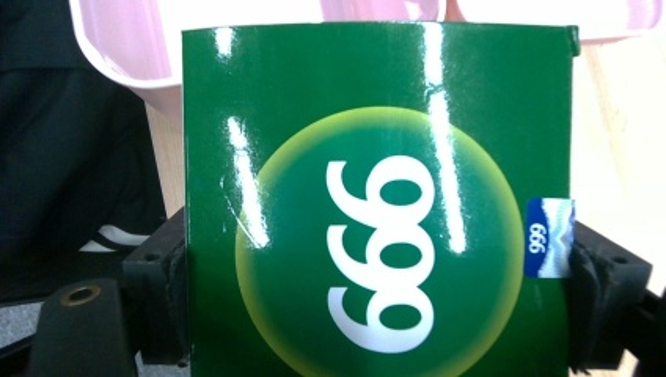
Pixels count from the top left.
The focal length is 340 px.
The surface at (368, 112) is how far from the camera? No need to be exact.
0.06 metres
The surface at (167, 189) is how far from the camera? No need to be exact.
0.26 metres
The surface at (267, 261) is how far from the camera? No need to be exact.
0.07 metres
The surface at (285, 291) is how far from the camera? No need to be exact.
0.07 metres
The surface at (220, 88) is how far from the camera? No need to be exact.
0.07 metres
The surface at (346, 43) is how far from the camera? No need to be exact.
0.06 metres
